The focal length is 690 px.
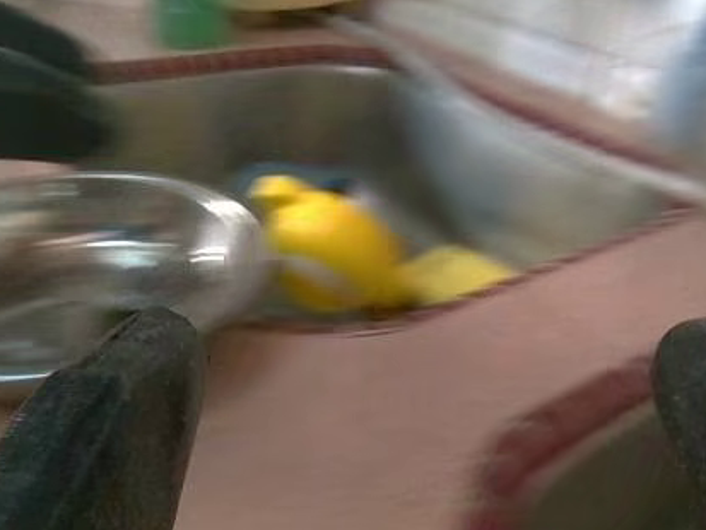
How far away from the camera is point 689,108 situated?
434 mm

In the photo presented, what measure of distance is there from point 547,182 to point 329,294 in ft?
0.601

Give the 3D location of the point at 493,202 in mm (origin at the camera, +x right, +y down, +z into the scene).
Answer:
(114, -51, 562)

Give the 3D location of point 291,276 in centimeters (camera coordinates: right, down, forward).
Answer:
(-4.7, 0.8, 51.4)

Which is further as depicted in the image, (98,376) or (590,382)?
(590,382)

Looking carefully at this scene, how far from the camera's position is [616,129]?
1.670ft

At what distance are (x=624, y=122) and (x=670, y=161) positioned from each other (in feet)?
0.284

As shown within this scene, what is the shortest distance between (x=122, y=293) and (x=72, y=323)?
0.091 ft

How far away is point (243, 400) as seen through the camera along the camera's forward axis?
23.5 centimetres

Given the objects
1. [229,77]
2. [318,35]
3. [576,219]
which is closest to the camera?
[576,219]

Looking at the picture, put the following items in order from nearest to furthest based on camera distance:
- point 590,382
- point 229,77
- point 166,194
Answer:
point 590,382 < point 166,194 < point 229,77

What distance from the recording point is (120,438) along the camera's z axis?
0.229ft

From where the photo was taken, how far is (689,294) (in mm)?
309

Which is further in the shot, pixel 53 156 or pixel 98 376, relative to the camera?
pixel 53 156

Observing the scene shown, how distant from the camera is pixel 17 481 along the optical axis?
60mm

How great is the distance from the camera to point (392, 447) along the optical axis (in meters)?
0.219

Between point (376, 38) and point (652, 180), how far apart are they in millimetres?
354

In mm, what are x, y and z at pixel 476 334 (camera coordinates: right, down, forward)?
(49, 28, 276)

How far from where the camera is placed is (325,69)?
0.660m

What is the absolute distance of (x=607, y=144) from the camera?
0.481 m

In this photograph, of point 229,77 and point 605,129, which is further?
point 229,77

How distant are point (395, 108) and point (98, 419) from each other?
0.597 m

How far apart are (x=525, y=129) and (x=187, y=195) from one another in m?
0.297
